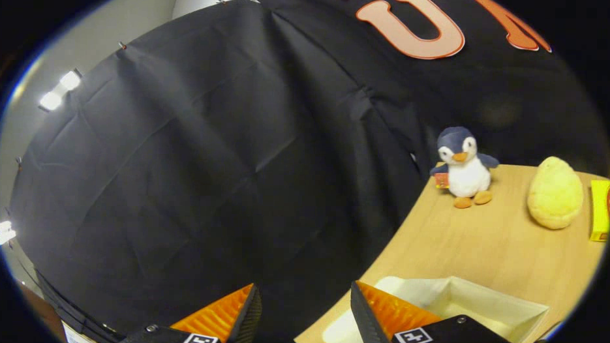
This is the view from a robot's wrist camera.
Find out if the spot at pixel x=472, y=138 is farther than 26 centimeters from the camera
Answer:
Yes
What depth does the camera see the spot at pixel x=164, y=308 at?
Answer:
54.4 centimeters
How far does the table at x=464, y=243 sit from the plush penguin at x=464, y=167?
Answer:
20.6 centimeters
Depth ordering question: the plush penguin at x=464, y=167 in front of the spot at pixel x=409, y=98 relative to the camera?
Answer:
Yes
If you measured from the camera, would the table at x=464, y=243 or the spot at pixel x=365, y=100 be closer?
Answer:
The table at x=464, y=243
